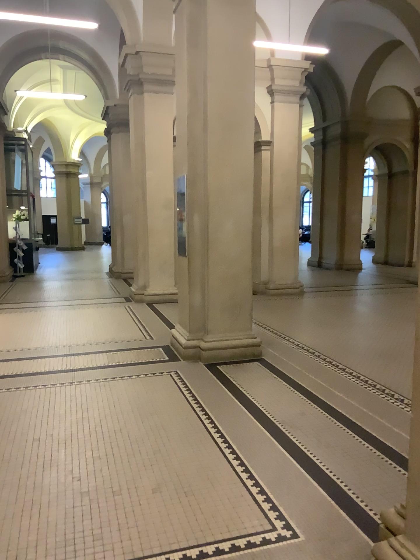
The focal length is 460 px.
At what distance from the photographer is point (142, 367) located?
4859 mm

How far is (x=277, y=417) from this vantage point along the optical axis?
363 cm

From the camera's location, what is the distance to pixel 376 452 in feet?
10.1

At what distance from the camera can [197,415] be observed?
3.67 meters

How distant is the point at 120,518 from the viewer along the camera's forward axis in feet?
7.88

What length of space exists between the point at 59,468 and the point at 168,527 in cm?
92

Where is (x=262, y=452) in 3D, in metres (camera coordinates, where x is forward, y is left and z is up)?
(3.08, -0.35, -1.19)

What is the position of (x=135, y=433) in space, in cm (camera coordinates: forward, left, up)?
(336, 53, -115)

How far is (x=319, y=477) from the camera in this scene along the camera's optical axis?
280 cm

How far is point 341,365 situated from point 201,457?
7.68 ft

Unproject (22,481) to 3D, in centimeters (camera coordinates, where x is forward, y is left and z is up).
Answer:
(275, 111, -123)

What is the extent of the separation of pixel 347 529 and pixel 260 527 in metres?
0.44

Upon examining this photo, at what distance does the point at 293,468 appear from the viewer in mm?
2893

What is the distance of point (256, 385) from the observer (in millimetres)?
4363

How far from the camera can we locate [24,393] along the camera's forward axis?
13.6ft
